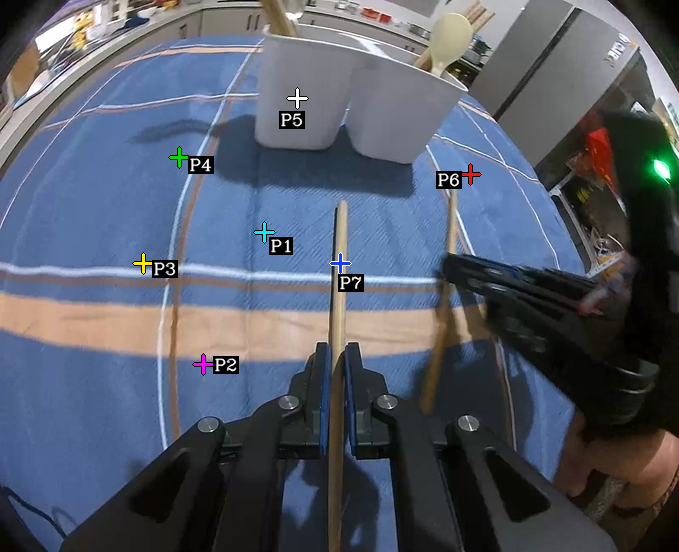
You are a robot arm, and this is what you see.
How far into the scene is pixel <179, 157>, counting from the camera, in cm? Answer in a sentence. From where the picture was taken, pixel <179, 157> is about 15.4 centimeters away.
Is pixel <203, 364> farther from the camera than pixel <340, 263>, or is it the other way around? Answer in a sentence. Out of pixel <203, 364> and pixel <340, 263>, the one further from the camera is pixel <340, 263>.
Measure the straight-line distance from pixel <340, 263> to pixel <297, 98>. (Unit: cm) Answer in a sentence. As the crow flies, pixel <340, 263> to pixel <297, 98> is 11.6 centimeters.
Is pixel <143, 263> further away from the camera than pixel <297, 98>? nope
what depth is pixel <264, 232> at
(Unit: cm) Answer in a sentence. From where the picture was taken, pixel <264, 232> is about 15.0 centimeters away.
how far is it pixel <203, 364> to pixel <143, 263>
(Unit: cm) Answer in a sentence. From pixel <203, 364> to pixel <143, 263> it is 6.8 centimeters.
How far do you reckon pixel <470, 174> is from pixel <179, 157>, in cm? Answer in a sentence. Between pixel <470, 174> and pixel <179, 157>, the distance is 29.7 centimeters.
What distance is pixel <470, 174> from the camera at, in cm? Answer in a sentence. The distance from the camera to pixel <470, 174> comes out to 26.0 centimeters.
